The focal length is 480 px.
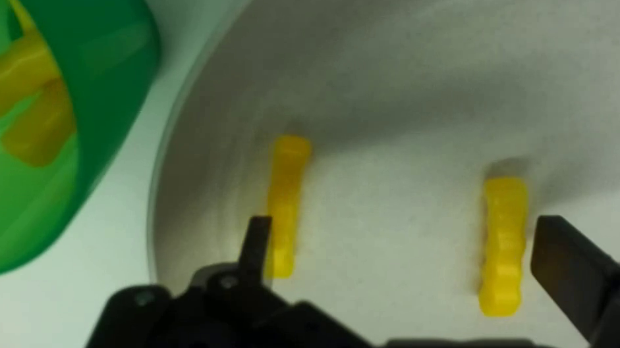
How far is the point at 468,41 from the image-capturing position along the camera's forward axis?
145 millimetres

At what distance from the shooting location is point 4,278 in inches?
8.04

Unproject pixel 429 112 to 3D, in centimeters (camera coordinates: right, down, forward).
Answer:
(3.8, -2.0, 15.5)

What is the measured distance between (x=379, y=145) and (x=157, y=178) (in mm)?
71

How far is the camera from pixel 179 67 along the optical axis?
16.0 cm

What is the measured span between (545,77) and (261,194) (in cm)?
9.8

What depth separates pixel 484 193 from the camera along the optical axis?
16.6 cm

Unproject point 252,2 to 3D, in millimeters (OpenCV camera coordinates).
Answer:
(-14, -42, 117)

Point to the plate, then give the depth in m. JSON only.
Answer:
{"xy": [410, 64], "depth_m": 0.149}

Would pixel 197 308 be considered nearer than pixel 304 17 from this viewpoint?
Yes

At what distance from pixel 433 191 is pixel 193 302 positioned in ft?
0.298

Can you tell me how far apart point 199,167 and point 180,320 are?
5.7 cm

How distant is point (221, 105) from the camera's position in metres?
0.143

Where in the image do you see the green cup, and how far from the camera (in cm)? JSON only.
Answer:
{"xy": [105, 54], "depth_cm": 10.4}

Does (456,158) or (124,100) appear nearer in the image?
(124,100)

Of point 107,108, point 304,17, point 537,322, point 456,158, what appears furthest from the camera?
point 537,322

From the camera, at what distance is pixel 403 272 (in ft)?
0.596

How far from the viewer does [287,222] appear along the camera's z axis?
165 millimetres

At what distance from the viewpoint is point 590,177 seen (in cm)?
16.1
